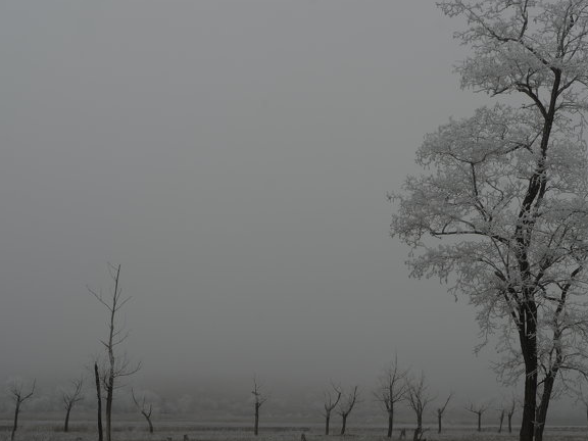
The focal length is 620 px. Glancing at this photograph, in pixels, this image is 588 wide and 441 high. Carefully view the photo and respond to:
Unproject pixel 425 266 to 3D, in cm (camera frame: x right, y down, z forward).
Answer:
(295, 104, 1355)

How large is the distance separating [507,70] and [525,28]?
3.87 feet

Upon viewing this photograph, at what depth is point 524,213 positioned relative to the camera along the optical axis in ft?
42.8

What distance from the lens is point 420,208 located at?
45.0 ft

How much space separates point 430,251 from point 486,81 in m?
4.22

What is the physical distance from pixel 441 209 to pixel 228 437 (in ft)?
146

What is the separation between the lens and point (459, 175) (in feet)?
44.6

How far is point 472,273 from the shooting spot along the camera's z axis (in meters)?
13.0

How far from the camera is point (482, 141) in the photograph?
13607 mm

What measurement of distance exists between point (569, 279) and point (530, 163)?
8.89ft

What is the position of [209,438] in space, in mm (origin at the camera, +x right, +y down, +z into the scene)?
(-6832, 18034, 50456)

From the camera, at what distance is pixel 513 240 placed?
40.2ft

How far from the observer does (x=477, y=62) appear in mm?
14196

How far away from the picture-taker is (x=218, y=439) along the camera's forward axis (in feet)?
156

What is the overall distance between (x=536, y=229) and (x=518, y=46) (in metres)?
4.30

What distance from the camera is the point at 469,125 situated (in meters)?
13.8

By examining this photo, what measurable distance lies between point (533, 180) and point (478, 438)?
4670cm

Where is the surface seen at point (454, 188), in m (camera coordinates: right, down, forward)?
(3.58, -0.70, 13.53)
